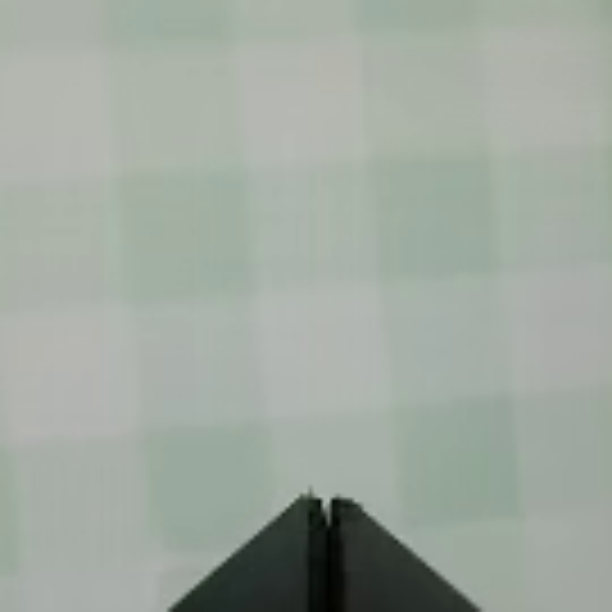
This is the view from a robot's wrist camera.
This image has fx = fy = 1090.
How far is the surface at x=165, y=296 from the surface at x=346, y=120? Reply in plain English.
The real-world distance between the surface at x=165, y=296 and the surface at x=346, y=120 is approximately 0.079 m.

Work out how far the surface at x=582, y=292 is from the camera's viewpoint. Reply in plain English.
Looking through the camera, the surface at x=582, y=292 is about 0.349 m away.

Report the point-to-point distance between the surface at x=92, y=287 and the surface at x=582, y=292. Reply in plain English.
Taking depth into account, the surface at x=92, y=287 and the surface at x=582, y=292 are 0.154 m apart.

Find the distance between the surface at x=201, y=374 and the camera. Reply in plain English.
The surface at x=201, y=374 lies at roughly 0.338 m from the camera.

Guess how far the surface at x=92, y=287 is from the lens. Reply in plain English.
The range from the camera to the surface at x=92, y=287 is 0.336 m.

